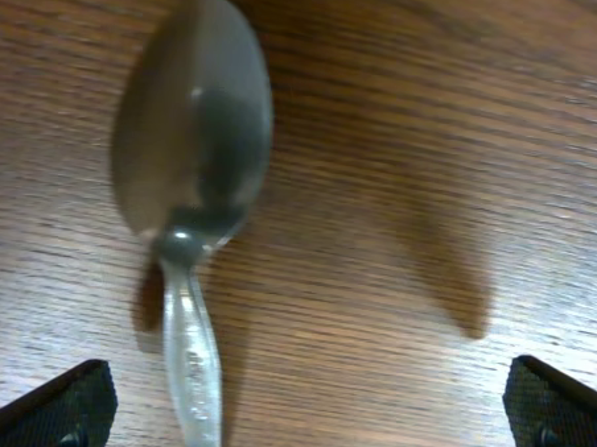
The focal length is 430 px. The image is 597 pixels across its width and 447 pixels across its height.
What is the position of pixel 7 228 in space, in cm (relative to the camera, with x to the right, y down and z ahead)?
(-6.2, 0.1, 9.3)

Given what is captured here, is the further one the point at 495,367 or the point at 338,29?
the point at 495,367

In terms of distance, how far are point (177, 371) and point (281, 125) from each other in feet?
0.191

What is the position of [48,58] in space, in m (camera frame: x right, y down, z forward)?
(-0.045, -0.030, 0.079)

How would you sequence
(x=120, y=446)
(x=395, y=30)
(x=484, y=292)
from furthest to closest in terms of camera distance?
(x=120, y=446), (x=484, y=292), (x=395, y=30)

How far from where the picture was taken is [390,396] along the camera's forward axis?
11.0 centimetres

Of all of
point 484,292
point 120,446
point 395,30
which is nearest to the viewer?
point 395,30

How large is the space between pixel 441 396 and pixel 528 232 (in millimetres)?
49

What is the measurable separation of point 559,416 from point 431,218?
4.3 cm

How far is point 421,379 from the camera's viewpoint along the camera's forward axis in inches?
4.22

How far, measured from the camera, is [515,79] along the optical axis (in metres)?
0.077

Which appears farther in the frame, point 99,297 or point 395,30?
point 99,297

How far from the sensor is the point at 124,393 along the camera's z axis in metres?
0.112

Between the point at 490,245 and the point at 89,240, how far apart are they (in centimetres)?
8.7

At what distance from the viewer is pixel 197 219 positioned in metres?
0.076

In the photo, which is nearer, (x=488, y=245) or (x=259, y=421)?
(x=488, y=245)

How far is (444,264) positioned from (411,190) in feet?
0.064

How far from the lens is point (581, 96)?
7.8 centimetres

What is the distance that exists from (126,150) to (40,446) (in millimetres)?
53

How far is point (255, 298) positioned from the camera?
99 mm

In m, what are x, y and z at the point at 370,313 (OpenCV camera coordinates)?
(0.017, 0.021, 0.099)

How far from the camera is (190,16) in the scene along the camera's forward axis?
2.88 inches

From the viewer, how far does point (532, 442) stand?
8.3 cm
